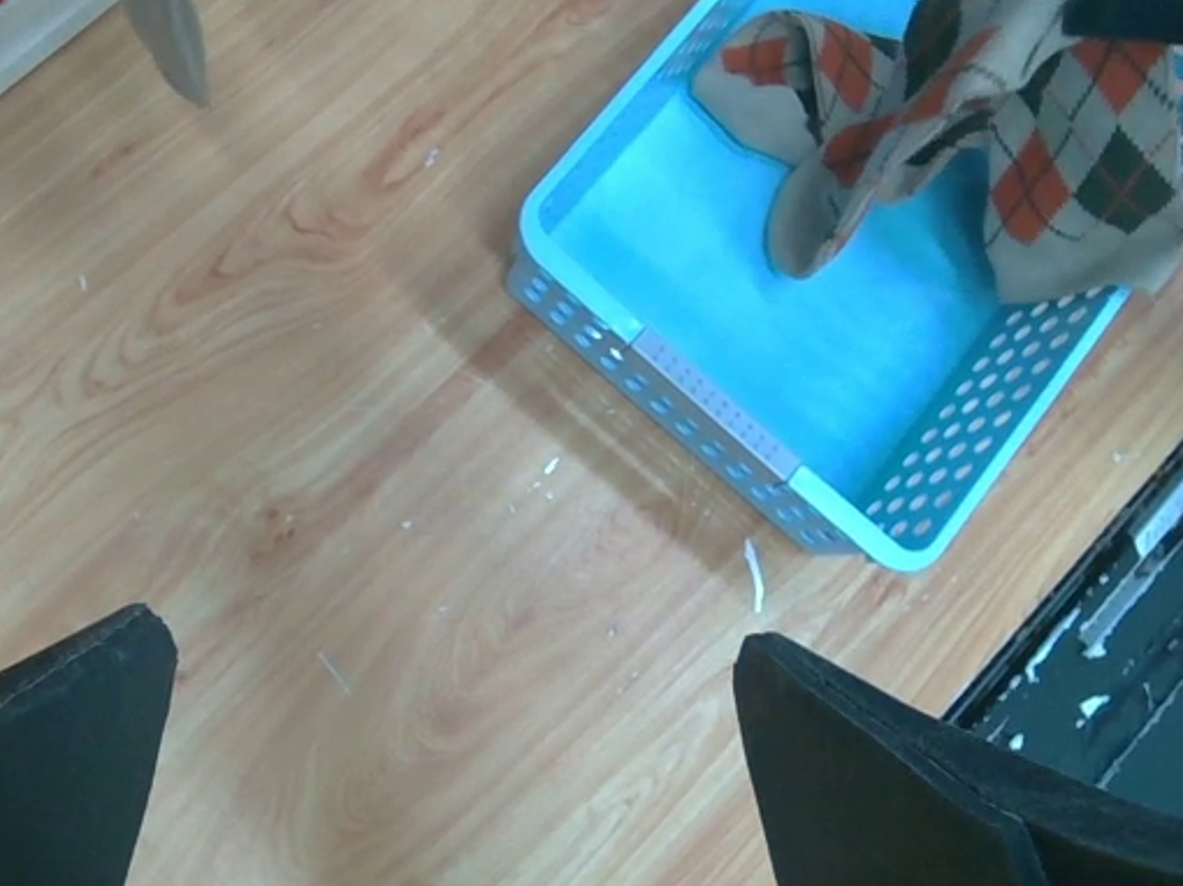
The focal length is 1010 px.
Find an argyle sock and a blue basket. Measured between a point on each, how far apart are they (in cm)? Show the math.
Argyle sock: pixel (852, 103), depth ≈ 46.3 cm
Blue basket: pixel (859, 416), depth ≈ 47.2 cm
Difference in the image plane ≈ 14.5 cm
Depth difference = 47.2 - 46.3 = 0.9 cm
Distance = √(difference in the image plane² + depth difference²) = √(14.5² + 0.9²) = 14.5 cm
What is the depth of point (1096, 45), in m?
0.374
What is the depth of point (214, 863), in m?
0.414
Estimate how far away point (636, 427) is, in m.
0.460
